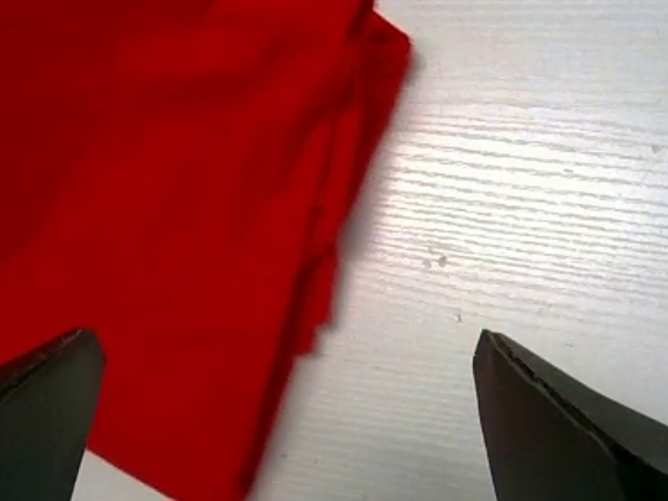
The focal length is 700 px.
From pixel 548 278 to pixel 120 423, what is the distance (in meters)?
0.179

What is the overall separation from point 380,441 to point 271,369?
5.1cm

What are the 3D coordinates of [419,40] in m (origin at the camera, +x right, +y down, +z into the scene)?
(0.034, -0.084, 0.285)

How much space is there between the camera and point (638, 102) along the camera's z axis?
10.18 inches

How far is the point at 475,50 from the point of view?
0.912 ft

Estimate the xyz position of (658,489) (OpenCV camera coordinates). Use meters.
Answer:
(0.034, 0.025, 0.073)

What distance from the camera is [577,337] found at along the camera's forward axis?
25.6 cm

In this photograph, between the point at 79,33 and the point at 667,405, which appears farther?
the point at 79,33

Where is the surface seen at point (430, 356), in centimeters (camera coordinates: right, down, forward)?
(3.7, 4.1, 27.0)

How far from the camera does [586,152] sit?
0.262m

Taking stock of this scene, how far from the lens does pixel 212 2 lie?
11.22 inches

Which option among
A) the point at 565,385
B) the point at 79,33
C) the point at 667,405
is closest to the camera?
the point at 565,385

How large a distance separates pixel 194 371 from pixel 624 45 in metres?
0.205

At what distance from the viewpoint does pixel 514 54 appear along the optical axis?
0.273 meters

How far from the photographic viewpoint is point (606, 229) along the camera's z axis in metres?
0.257

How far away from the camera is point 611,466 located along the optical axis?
0.083 metres

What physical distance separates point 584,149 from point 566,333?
0.068m

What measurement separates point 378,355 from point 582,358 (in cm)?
7.6

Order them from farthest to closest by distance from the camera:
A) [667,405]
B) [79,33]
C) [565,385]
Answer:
[79,33], [667,405], [565,385]

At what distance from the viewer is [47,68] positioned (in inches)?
11.47

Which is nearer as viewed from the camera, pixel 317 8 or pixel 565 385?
pixel 565 385

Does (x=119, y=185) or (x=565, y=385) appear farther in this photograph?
(x=119, y=185)
